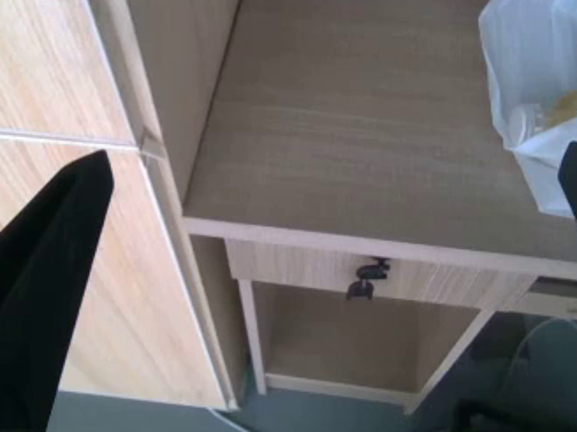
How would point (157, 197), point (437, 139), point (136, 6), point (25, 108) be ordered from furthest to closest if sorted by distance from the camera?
point (437, 139) → point (157, 197) → point (25, 108) → point (136, 6)

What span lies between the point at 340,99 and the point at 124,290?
28.7 cm

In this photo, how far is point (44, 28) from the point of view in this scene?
30.4 cm

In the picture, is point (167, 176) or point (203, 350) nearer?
point (167, 176)

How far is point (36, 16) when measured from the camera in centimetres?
29.7

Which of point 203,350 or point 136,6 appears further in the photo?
point 203,350

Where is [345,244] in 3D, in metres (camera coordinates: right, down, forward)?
(0.045, 0.024, 0.485)

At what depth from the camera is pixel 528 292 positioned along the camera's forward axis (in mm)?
558

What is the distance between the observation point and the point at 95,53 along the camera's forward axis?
31.5 centimetres

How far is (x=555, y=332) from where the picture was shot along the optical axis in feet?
3.770

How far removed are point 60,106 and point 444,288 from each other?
1.256 feet

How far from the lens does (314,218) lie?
485 millimetres

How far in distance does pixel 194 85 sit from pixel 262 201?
0.110 m

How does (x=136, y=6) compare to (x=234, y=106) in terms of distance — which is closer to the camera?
(x=136, y=6)

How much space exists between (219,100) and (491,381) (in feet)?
2.661

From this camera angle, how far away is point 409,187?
1.651ft

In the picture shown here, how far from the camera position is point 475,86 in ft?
1.858

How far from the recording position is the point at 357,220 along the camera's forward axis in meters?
0.485

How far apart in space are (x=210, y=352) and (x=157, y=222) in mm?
335

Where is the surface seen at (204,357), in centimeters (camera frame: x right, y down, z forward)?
(-10.8, 18.1, 75.9)

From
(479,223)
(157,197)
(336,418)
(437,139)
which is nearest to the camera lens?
(157,197)

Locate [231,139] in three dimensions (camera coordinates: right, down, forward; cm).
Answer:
(-5.2, -6.8, 52.7)

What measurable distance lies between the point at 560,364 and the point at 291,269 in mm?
774
